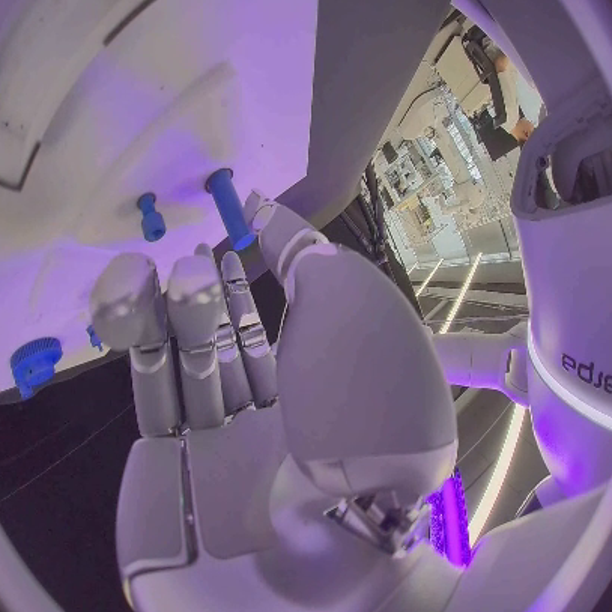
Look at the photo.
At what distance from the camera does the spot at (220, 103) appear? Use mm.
78 millimetres
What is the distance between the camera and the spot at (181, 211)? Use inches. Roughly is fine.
5 inches
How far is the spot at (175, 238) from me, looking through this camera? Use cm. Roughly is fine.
15 centimetres
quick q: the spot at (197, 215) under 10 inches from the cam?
Yes
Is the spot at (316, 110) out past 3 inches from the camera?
Yes
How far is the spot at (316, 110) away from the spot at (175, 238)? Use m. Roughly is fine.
0.15 metres
